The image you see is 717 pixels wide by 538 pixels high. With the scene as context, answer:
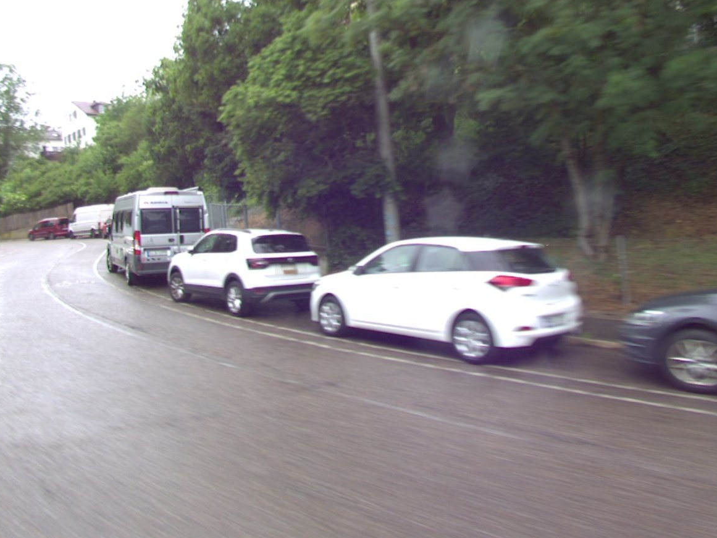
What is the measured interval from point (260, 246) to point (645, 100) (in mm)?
6590

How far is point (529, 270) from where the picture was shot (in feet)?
24.2

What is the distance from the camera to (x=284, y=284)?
36.4ft

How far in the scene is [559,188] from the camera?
61.0ft

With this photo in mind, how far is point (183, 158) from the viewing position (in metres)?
34.9

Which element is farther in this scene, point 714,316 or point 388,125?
point 388,125

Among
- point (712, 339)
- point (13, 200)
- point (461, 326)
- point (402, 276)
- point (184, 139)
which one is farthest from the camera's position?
point (13, 200)

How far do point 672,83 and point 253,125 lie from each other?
758cm

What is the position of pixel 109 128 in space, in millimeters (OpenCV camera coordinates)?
(-25856, -14109, 62106)

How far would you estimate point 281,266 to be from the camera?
11136 millimetres

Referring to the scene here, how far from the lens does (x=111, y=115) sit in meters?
75.0

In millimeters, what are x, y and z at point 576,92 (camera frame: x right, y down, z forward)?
(3355, -2647, 9530)

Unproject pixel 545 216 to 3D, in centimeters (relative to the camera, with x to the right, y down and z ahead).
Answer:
(509, -140, 1702)

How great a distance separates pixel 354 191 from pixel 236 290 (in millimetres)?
4355

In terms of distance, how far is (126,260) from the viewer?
1696 cm

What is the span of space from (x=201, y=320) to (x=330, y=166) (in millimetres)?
5685

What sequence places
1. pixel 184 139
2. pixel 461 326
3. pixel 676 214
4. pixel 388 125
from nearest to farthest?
1. pixel 461 326
2. pixel 388 125
3. pixel 676 214
4. pixel 184 139

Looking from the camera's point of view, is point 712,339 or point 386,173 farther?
point 386,173

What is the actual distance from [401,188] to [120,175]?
50282 millimetres

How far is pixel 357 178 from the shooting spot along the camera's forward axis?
13.5m

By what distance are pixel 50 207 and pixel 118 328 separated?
59151 millimetres

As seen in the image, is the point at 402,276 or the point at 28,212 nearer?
the point at 402,276

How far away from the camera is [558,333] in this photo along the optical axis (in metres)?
7.27
